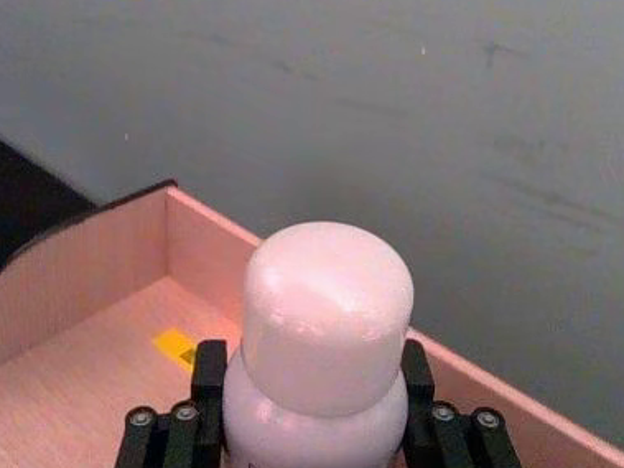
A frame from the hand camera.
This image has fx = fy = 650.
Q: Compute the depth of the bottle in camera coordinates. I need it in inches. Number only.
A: 4.8
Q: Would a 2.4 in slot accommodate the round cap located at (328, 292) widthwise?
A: Yes.
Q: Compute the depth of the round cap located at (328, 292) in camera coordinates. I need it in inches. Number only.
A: 4.7
